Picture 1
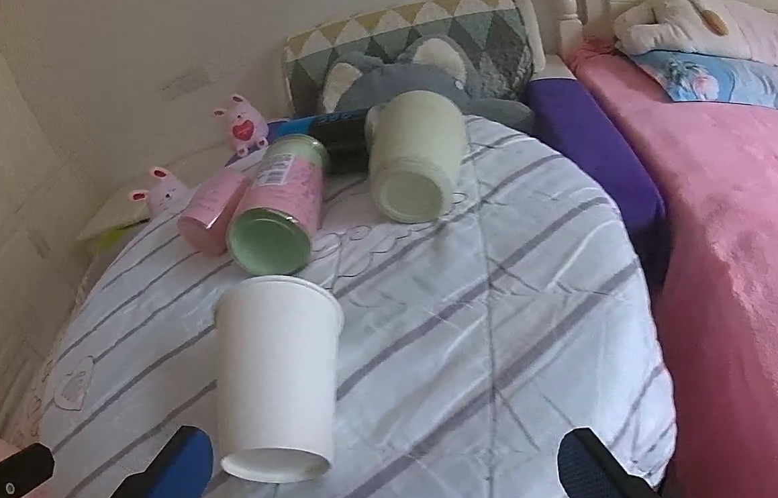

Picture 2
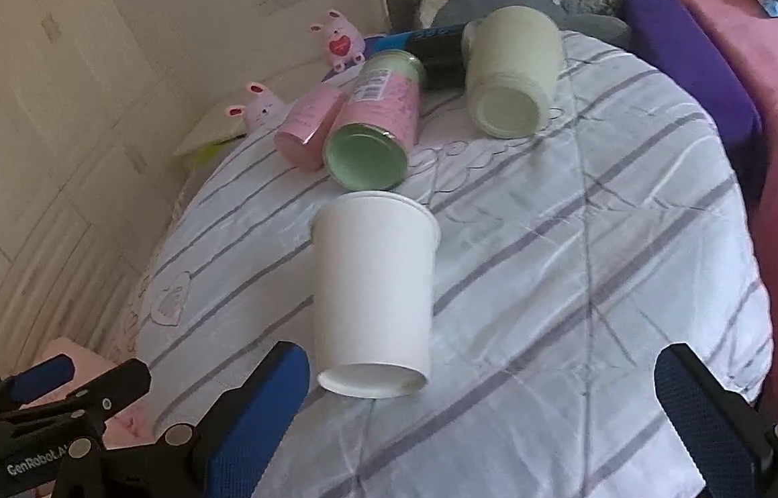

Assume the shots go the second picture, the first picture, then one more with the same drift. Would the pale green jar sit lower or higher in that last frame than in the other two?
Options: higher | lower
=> lower
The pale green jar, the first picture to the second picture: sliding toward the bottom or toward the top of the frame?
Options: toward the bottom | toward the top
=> toward the top
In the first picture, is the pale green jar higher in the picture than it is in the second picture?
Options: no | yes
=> no
